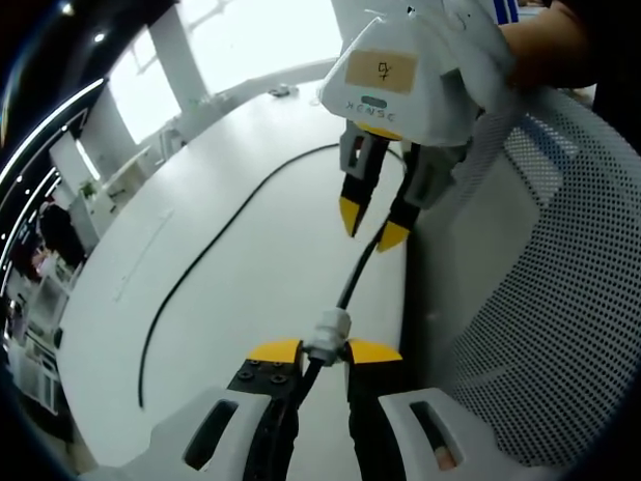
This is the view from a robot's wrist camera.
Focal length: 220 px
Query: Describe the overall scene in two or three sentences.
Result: Two grippers with yellow-tipped jaws are working over a white table, one of them holding a white fitting on a dark cable. A chair or similar object with a mesh surface is at the right, and a bright room with large windows and strip lights stretches away in the background.
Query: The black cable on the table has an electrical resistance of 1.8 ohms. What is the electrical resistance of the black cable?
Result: The black cable's resistance is 1.8 ohms.
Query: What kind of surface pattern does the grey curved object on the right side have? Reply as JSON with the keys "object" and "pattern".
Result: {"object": "grey curved object on the right", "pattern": "mesh of small holes"}
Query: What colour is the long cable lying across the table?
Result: The cable is black.
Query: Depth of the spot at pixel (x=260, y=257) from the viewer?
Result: 31.4 cm
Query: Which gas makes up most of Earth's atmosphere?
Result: Nitrogen
